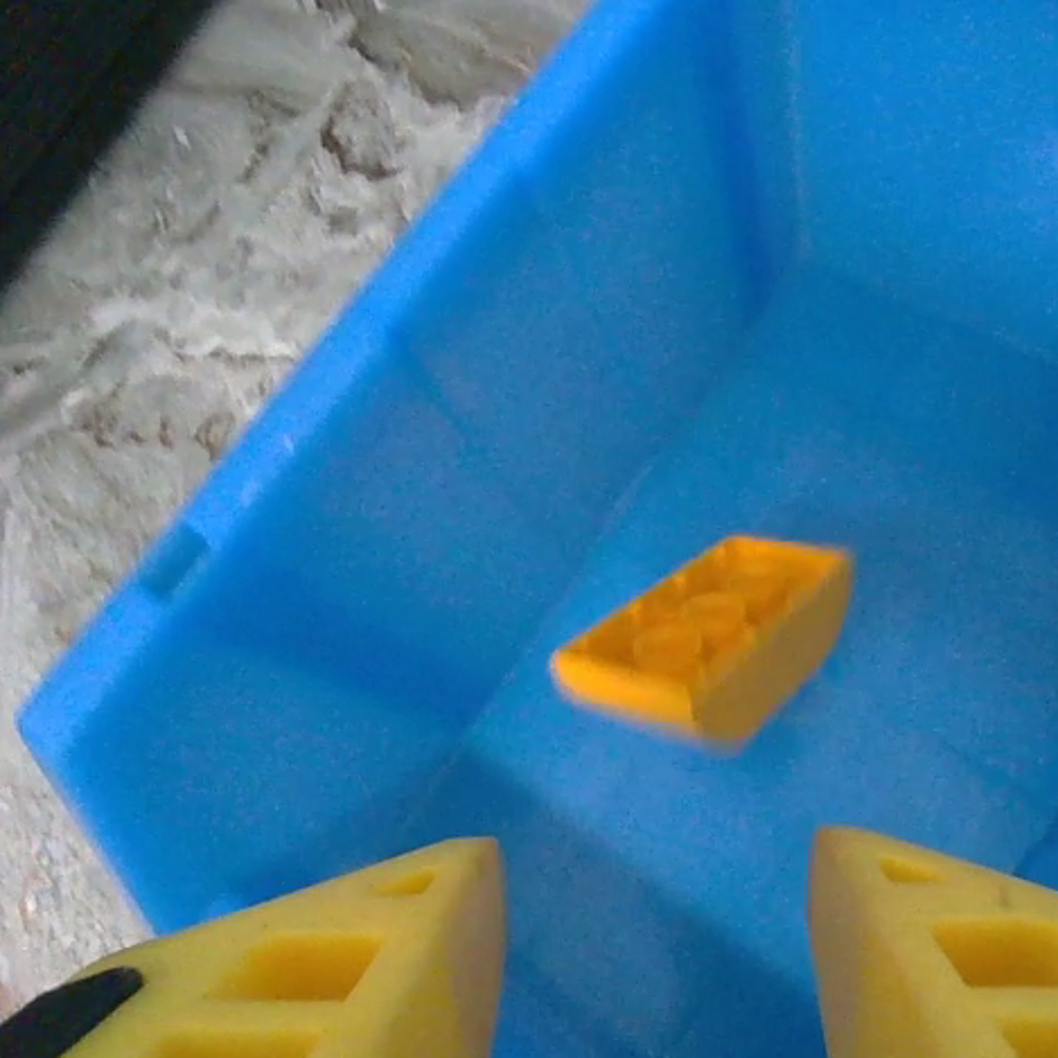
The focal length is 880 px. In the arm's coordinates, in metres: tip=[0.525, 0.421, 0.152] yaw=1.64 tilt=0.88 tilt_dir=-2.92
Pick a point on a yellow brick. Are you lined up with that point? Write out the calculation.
Yellow brick: at (718, 644)
Spot straight below the gripper: (753, 907)
Offset right in the picture ≈ 0.001 m
Offset up in the picture ≈ 0.046 m
Picture right, in the arm's axes = (cos(yaw), sin(yaw)) = (cos(1.64), sin(1.64)) = (-0.069, 0.998)
Picture up, in the arm's axes = (-sin(yaw), cos(yaw)) = (-0.998, -0.069)
Move = offset right × picture right + offset up × picture up = 0.001 × (-0.069, 0.998) + 0.046 × (-0.998, -0.069) = (-0.046, -0.002) m
Target = tip + move = (0.525, 0.421) + (-0.046, -0.002) = (0.479, 0.419) m
Length of the move = √((-0.046)² + (-0.002)²) = 0.046 m
Lined up (within 0.02 m)? 0.046 ≥ 0.02, so no
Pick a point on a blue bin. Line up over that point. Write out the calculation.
Blue bin: at (973, 294)
Spot straight below the gripper: (753, 907)
Offset right in the picture ≈ 0.067 m
Offset up in the picture ≈ 0.141 m
Picture right, in the arm's axes = (cos(yaw), sin(yaw)) = (cos(1.64), sin(1.64)) = (-0.069, 0.998)
Picture up, in the arm's axes = (-sin(yaw), cos(yaw)) = (-0.998, -0.069)
Move = offset right × picture right + offset up × picture up = 0.067 × (-0.069, 0.998) + 0.141 × (-0.998, -0.069) = (-0.145, 0.057) m
Target = tip + move = (0.525, 0.421) + (-0.145, 0.057) = (0.380, 0.478) m
Length of the move = √((-0.145)² + 0.057²) = 0.156 m
Lined up before the move (within 0.02 m)? 0.156 ≥ 0.02, so no
